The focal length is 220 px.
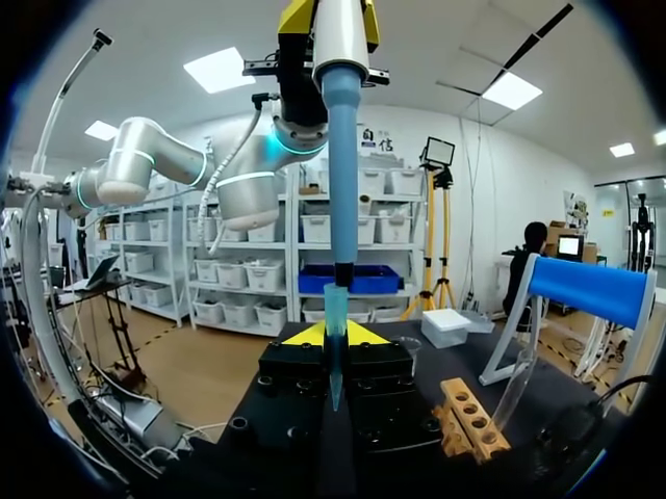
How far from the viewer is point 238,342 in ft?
5.966

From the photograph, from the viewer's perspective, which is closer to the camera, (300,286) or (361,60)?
(361,60)

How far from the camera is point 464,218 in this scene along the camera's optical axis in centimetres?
230.7

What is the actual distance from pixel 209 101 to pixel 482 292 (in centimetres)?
418.4

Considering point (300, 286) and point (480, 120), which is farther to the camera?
point (480, 120)

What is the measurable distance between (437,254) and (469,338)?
6.407 ft

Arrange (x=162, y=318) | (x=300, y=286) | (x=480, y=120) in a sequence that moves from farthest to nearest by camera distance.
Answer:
(x=480, y=120) → (x=162, y=318) → (x=300, y=286)

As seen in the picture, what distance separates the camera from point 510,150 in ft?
7.452

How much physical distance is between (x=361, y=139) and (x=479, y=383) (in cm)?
247.5

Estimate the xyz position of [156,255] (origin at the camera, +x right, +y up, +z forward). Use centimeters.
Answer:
(-262.4, -17.8, 238.6)

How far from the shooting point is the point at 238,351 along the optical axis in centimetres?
165.5

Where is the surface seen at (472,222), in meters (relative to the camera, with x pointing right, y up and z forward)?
(1.649, 0.243, 2.306)

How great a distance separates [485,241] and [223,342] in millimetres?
3186

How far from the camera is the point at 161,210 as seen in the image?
90.90 inches

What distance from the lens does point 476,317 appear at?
1.885ft

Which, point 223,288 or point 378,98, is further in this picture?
point 378,98

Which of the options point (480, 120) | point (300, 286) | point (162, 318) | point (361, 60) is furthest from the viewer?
point (480, 120)

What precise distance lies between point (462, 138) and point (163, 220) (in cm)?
371.9

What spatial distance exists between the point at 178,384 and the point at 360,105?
10.834 ft

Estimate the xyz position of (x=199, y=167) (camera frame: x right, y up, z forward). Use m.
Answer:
(-0.365, 0.198, 0.473)

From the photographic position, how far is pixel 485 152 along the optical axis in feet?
7.503

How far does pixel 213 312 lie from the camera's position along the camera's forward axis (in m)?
1.847

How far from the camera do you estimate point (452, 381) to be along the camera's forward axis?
0.821ft
